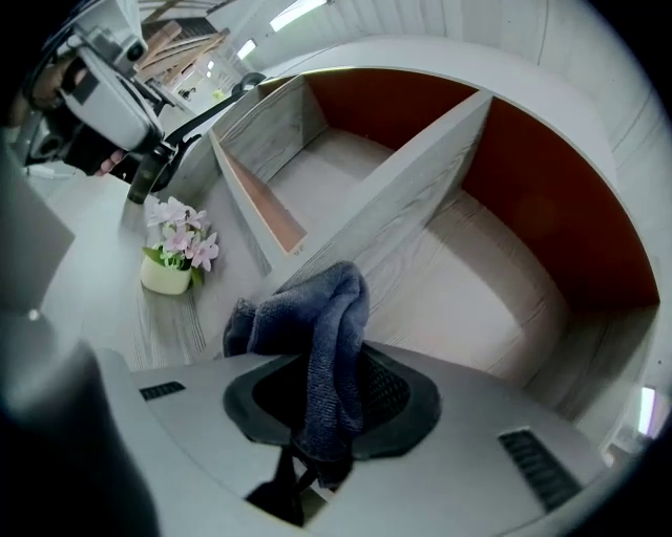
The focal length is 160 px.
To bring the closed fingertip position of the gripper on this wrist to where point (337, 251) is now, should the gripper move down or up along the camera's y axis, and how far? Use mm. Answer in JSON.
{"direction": "up", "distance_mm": 61}

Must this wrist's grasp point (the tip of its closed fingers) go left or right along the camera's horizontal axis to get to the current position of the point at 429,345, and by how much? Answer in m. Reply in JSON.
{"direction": "right", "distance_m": 0.113}

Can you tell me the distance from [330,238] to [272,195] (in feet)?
0.845

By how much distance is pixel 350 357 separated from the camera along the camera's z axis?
0.086m

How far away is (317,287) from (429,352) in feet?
0.508

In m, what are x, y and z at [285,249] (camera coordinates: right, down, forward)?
(-0.028, -0.008, 0.083)

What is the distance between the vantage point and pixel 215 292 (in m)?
0.290

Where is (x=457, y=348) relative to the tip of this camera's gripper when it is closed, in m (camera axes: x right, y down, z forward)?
(0.143, 0.043, 0.035)

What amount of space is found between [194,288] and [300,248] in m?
0.436

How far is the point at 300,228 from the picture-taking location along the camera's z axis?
0.243 meters

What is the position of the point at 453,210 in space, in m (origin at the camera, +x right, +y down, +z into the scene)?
(0.154, -0.072, 0.178)

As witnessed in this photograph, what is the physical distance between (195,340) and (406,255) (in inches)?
17.45

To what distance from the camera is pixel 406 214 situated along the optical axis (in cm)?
11.5

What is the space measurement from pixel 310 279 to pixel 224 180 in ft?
1.745

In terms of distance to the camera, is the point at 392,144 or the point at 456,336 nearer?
the point at 456,336

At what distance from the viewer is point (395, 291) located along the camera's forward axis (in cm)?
18.3

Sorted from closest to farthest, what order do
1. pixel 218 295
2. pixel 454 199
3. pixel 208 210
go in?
pixel 454 199, pixel 218 295, pixel 208 210

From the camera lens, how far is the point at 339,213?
0.238 ft

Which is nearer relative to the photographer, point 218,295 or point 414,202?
point 414,202

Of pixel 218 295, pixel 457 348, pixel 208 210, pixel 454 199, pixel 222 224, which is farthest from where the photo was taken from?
pixel 208 210

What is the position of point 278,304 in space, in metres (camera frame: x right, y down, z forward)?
(-0.034, 0.023, 0.088)

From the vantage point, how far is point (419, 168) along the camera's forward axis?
7.4 cm

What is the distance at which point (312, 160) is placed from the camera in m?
0.286

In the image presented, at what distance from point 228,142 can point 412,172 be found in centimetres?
31.2

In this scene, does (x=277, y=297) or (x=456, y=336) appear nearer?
(x=277, y=297)

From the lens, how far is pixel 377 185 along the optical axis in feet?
0.228

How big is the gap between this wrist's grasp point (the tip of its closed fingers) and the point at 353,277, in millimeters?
48
